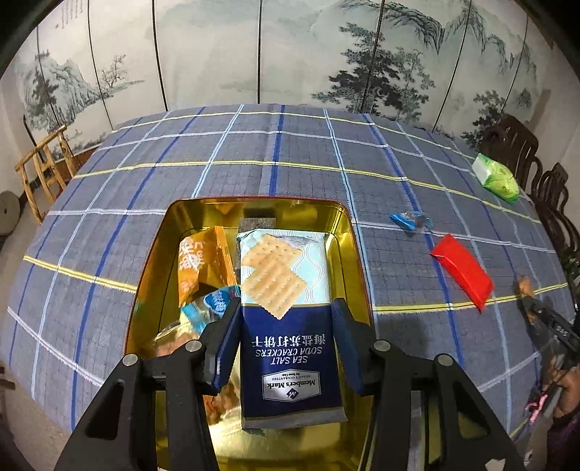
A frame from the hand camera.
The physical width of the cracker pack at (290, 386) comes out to 43 mm.
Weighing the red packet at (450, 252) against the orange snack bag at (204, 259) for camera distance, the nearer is the orange snack bag.
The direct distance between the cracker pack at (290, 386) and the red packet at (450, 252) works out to 257 mm.
